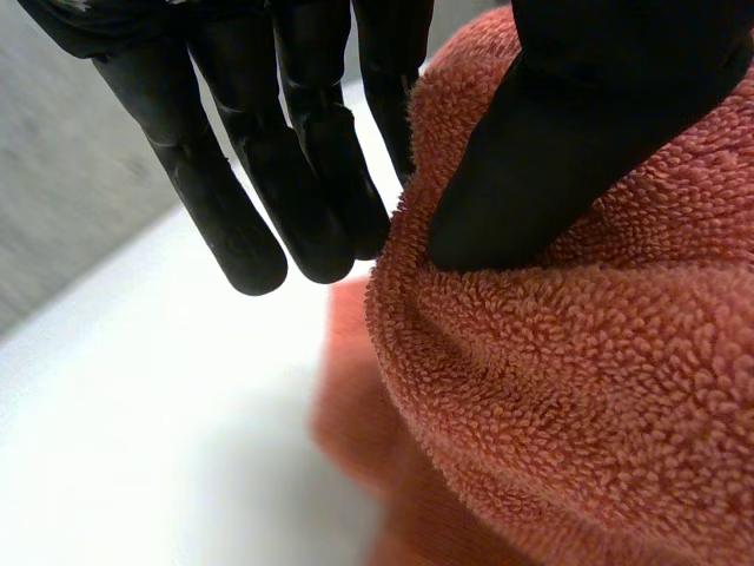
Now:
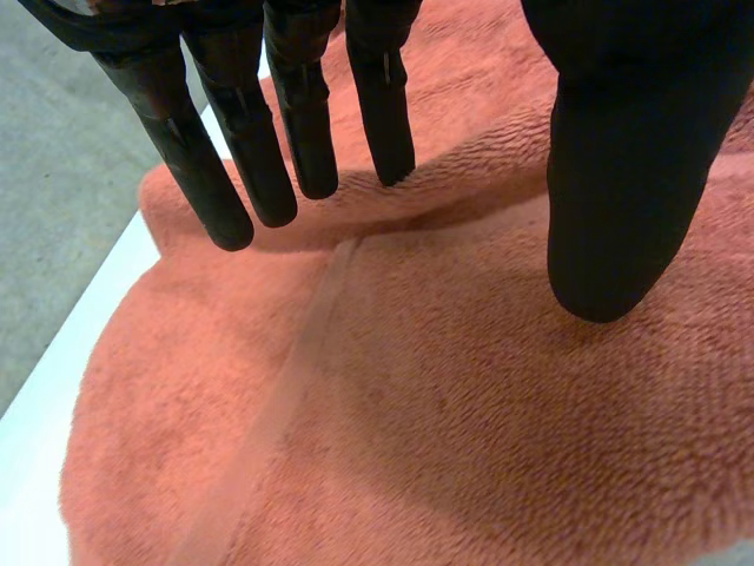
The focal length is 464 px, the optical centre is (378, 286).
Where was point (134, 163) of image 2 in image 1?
[5, 303]
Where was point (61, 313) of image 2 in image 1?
out of view
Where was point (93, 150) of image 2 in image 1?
out of view
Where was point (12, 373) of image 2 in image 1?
out of view
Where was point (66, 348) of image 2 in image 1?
out of view
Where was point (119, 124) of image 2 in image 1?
[3, 263]
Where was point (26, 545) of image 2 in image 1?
out of view
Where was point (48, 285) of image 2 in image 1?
out of view
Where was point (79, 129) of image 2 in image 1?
out of view
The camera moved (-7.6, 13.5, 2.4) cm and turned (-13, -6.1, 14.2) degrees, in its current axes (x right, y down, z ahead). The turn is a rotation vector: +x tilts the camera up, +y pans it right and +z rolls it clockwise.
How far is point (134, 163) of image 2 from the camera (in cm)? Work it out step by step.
In image 1: (5, 303)
Lens distortion: small
With the camera's turn undone = (5, 303) rotated by (13, 6.1, -14.2) degrees = (83, 280)
Parallax in y = 280 − 163 = 117 px
Pixels from centre = 280 − 286 = -6 px
Depth = (focal length × move down − pixels from centre × move ahead) / parallax = (464 × 13.5 − (-6) × 2.4) / 117 = (6264 − (-14.4)) / 117 = 6278.4 / 117 = 53.7 cm
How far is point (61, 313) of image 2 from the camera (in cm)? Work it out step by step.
In image 1: out of view, so can't triangulate
Estimated depth ≈ 47.6 cm
